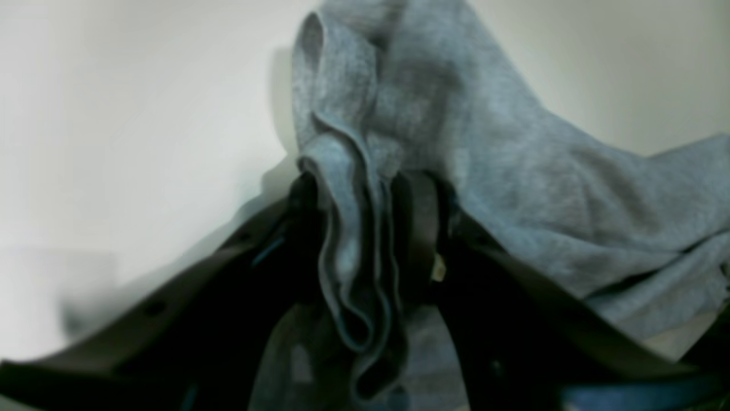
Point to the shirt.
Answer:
[513, 172]

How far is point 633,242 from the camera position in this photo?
155mm

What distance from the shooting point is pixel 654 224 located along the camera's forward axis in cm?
15.7
